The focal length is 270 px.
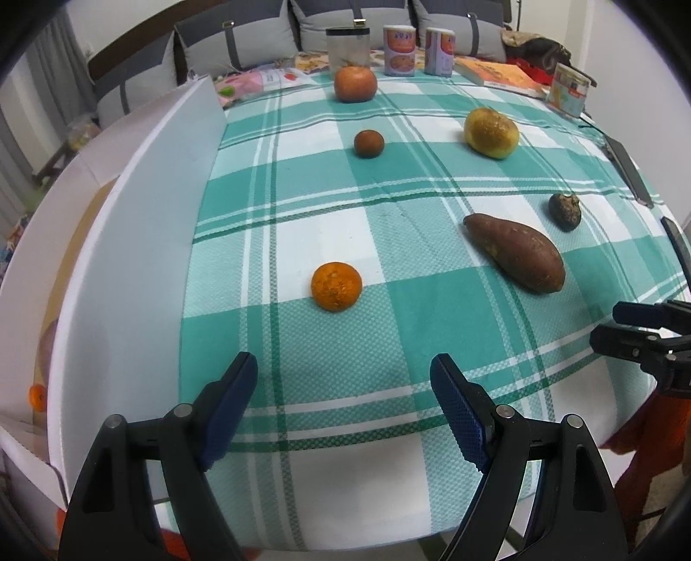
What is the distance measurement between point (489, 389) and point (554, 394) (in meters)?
0.056

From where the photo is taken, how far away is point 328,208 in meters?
0.223

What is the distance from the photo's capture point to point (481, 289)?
0.172m

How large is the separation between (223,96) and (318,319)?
480 mm

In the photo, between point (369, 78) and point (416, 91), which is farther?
point (416, 91)

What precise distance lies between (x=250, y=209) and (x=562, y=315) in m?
0.284

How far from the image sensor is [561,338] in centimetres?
14.5

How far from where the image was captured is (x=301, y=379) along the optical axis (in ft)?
0.504

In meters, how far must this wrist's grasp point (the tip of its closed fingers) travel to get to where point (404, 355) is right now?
0.046

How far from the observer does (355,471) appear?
123 mm

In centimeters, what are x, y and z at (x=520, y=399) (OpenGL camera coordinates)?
(11.3, -7.3, -13.0)

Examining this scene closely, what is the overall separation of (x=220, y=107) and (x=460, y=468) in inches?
20.04

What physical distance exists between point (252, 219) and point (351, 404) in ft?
0.576

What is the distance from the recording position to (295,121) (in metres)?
0.322

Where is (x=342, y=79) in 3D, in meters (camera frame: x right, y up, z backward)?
(0.001, 0.307, -0.310)

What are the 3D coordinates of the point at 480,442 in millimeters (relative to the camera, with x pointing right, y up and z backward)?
(42, -47, -62)

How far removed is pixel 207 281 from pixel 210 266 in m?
0.014

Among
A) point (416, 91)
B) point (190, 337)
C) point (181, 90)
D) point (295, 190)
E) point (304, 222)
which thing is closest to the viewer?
point (190, 337)

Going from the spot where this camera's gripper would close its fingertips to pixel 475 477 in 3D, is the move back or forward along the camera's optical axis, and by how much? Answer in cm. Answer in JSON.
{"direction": "back", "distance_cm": 1.9}

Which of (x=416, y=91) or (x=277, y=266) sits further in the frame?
(x=416, y=91)

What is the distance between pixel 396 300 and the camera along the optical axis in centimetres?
17.4

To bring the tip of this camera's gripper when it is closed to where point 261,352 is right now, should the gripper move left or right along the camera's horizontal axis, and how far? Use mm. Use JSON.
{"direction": "left", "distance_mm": 52}

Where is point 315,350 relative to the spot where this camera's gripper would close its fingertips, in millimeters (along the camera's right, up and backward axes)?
(-17, -6, -32)

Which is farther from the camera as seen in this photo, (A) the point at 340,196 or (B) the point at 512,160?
(B) the point at 512,160

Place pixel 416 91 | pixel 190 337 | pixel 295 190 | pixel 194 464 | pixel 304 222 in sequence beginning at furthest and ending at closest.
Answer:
1. pixel 416 91
2. pixel 295 190
3. pixel 304 222
4. pixel 190 337
5. pixel 194 464

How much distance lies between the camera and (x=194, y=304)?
18.8 cm

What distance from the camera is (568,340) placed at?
0.468ft
